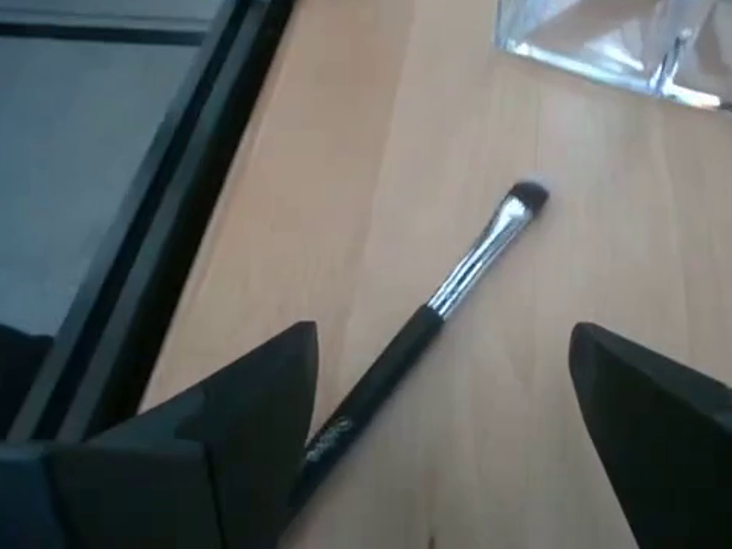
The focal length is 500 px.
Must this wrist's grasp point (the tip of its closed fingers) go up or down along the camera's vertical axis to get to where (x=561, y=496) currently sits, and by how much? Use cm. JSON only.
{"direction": "down", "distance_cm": 2.3}

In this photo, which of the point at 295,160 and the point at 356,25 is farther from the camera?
the point at 356,25

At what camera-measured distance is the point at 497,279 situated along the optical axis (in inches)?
4.47

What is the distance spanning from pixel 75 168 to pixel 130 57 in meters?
0.35

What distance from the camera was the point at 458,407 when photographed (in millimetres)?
101

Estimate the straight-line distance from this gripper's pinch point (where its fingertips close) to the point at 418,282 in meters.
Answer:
0.02

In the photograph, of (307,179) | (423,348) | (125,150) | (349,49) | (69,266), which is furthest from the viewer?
(125,150)

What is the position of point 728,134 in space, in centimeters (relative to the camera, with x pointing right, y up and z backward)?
(9.8, 3.8, -12.8)

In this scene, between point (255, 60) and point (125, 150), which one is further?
point (125, 150)

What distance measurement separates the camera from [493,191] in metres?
0.12

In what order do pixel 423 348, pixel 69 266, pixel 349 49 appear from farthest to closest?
pixel 69 266 → pixel 349 49 → pixel 423 348

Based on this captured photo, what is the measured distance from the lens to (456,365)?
10.5 centimetres

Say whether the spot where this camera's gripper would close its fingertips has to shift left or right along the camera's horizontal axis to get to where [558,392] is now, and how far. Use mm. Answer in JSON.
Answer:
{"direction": "right", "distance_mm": 24}

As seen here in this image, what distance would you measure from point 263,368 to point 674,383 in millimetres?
66

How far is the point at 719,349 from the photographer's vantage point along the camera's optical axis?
0.10 m

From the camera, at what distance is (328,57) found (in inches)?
5.97

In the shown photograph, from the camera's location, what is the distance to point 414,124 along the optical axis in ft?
0.45

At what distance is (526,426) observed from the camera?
9.8 cm

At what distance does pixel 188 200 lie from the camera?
130 millimetres

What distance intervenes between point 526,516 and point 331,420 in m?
0.04

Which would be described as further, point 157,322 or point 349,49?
point 349,49

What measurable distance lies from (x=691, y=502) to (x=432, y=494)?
0.04m

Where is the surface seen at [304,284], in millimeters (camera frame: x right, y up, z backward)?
(-14, -2, -117)

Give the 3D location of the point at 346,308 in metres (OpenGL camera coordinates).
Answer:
(-0.004, -0.008, -0.113)

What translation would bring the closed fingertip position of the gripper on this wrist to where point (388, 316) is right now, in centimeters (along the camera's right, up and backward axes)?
(-1.1, 1.0, -0.3)

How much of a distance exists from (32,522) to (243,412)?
0.04m

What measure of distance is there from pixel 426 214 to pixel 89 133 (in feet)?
4.32
